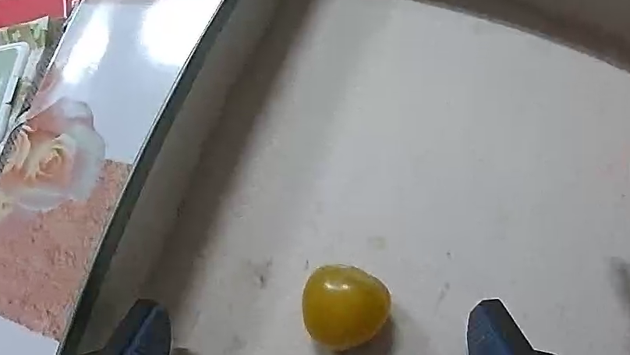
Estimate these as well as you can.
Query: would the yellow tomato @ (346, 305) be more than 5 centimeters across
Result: no
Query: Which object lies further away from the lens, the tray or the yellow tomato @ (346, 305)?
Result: The more distant is the tray.
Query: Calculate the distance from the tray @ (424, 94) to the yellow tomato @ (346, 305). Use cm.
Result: They're about 7.6 centimeters apart.
